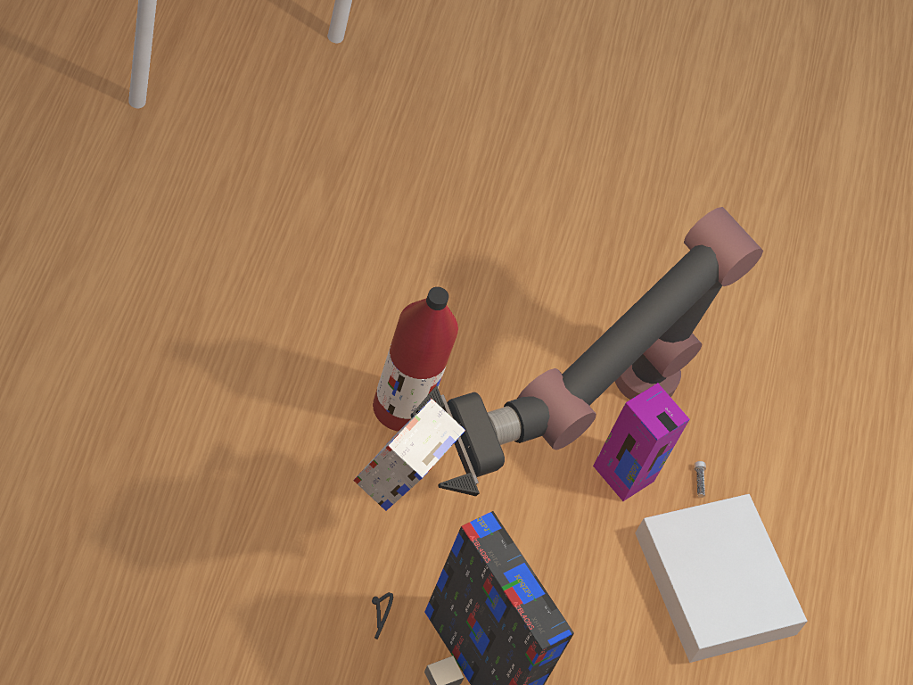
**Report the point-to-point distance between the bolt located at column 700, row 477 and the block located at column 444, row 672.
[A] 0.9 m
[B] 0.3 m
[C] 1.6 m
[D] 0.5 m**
D

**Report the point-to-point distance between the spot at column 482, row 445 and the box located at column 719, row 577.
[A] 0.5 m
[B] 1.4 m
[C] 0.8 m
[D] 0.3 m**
A

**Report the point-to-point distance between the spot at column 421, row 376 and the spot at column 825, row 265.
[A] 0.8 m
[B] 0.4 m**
A

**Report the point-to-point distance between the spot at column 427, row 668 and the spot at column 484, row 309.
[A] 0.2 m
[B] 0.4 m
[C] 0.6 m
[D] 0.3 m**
C

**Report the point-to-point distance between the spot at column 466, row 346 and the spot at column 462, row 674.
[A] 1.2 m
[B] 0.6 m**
B

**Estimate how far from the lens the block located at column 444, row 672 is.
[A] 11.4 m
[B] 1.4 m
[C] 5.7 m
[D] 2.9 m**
D

